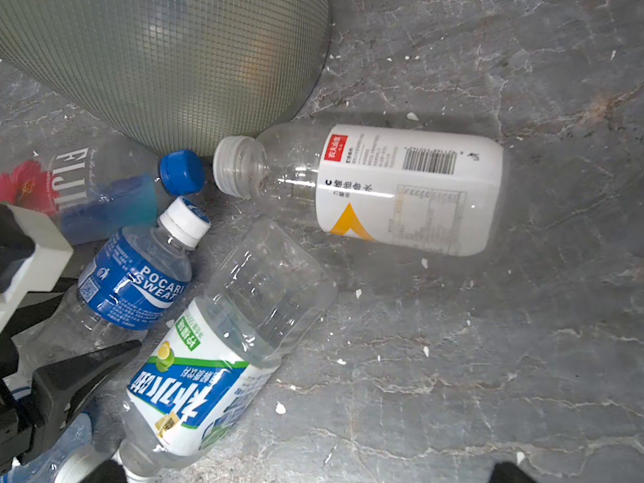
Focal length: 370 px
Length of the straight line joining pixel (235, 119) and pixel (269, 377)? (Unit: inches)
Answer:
6.8 in
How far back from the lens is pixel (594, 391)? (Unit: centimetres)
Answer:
22.9 cm
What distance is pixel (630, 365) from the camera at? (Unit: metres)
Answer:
0.228 m
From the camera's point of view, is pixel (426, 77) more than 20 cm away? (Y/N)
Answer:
Y
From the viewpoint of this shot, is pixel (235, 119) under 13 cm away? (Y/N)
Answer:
N
